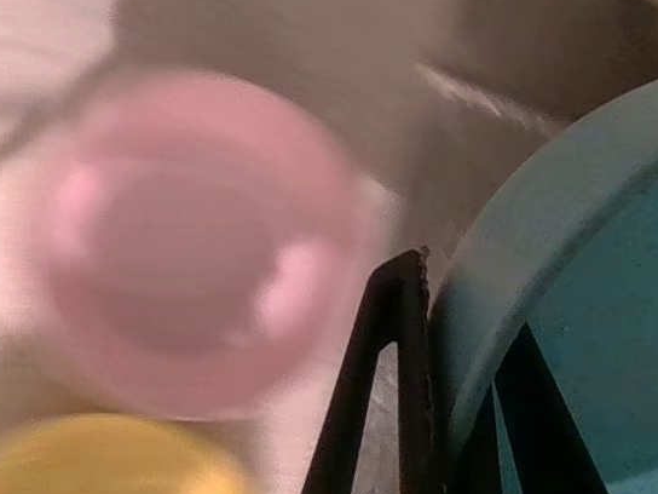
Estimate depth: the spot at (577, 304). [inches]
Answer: 5.5
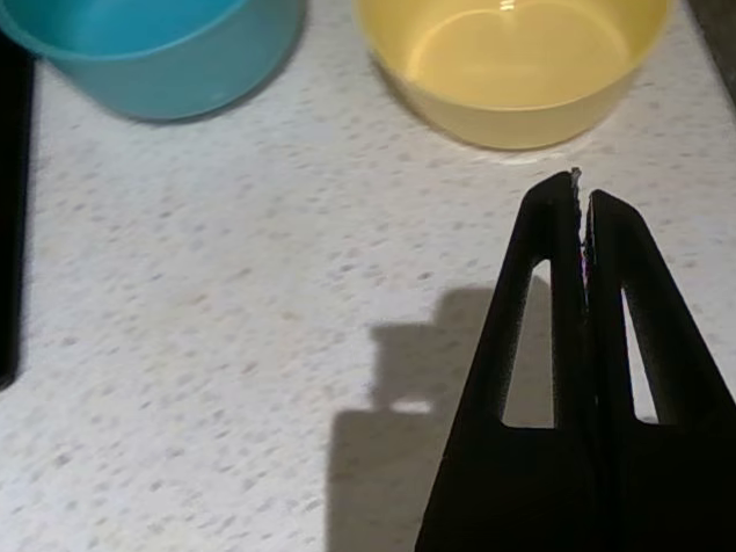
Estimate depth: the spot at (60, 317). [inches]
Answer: 11.4
